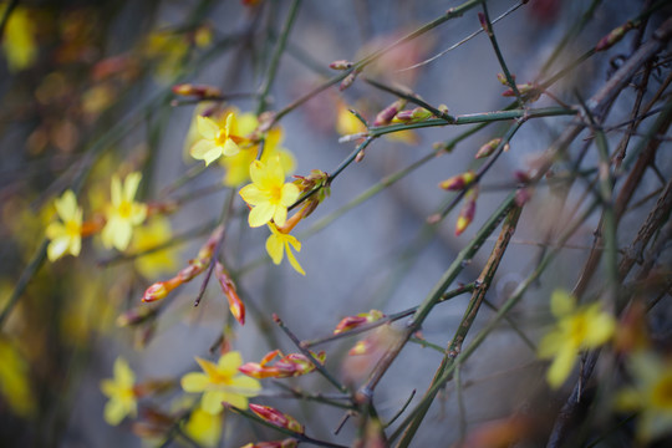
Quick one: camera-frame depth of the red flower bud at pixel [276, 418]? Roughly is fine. 19 cm
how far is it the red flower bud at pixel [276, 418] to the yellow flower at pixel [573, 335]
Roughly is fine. 9 cm
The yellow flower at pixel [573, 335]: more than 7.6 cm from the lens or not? yes
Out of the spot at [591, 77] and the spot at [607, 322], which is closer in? the spot at [607, 322]
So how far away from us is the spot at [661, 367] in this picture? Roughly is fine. 15 cm
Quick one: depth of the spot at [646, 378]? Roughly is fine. 15 cm
